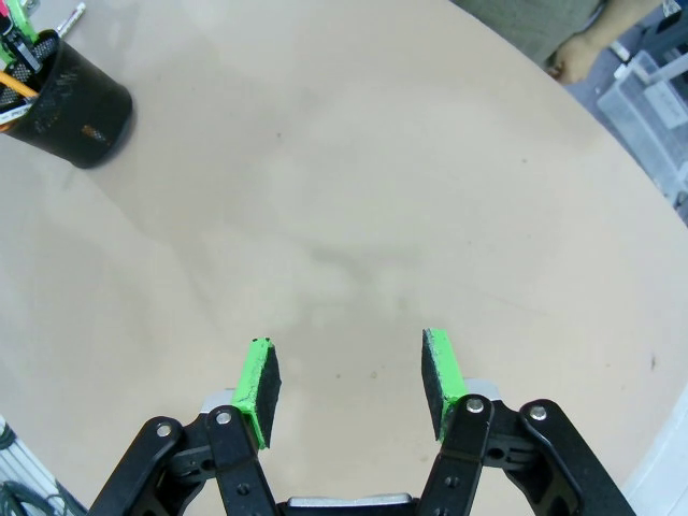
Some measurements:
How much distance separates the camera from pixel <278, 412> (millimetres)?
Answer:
278mm
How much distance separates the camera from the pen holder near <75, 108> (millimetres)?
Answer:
201mm
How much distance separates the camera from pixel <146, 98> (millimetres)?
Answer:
282mm
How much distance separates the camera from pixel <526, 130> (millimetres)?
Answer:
289mm
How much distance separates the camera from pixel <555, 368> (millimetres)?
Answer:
284mm
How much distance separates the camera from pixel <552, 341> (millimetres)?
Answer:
285mm
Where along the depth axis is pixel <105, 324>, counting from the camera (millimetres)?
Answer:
275mm
